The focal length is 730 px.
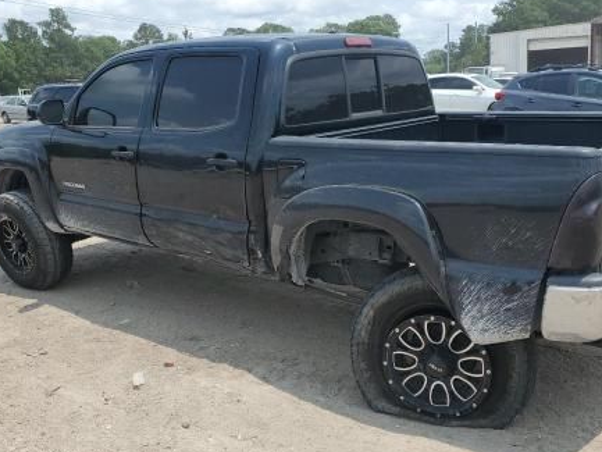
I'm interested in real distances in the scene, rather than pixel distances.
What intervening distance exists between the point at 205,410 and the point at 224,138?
1.58 m

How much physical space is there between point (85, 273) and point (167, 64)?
8.22 ft

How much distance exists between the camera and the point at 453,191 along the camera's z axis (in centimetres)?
327

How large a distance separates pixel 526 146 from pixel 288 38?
191 cm

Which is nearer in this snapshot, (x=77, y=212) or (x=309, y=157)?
(x=309, y=157)

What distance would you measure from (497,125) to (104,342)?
10.2 ft

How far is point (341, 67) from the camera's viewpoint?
4.66 m

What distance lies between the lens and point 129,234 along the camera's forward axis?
16.9 feet

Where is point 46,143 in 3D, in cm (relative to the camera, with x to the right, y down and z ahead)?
(-198, -64, 573)

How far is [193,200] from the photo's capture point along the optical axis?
15.1 feet

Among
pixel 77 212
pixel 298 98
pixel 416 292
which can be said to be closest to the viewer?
pixel 416 292

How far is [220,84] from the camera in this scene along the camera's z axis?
14.8 feet

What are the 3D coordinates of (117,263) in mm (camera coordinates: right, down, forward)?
(-1712, 350, 6867)

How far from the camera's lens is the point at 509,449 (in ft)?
11.0

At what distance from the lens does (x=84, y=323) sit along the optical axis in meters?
5.34

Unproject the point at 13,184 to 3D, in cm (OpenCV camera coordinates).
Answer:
(-246, -36, 631)

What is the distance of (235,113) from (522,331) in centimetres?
214

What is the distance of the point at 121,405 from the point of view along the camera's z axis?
13.1 feet

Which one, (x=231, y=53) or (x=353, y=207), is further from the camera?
(x=231, y=53)

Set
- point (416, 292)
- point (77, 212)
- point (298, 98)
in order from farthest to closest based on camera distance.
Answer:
point (77, 212) > point (298, 98) > point (416, 292)

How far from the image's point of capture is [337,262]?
4086mm

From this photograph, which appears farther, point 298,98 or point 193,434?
point 298,98

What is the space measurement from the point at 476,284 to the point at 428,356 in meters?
0.52
